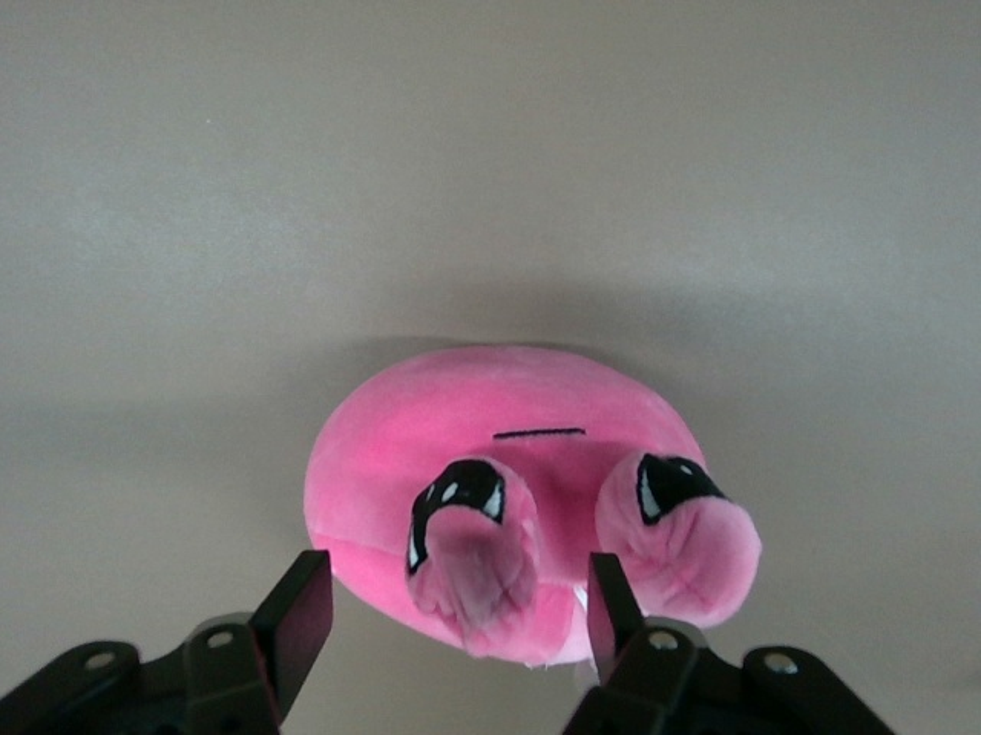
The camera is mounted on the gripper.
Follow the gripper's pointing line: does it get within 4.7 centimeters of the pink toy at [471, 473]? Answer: Yes
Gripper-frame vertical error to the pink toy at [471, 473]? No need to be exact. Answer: Up 0.03 meters
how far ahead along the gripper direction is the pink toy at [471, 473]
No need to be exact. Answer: 0.03 meters
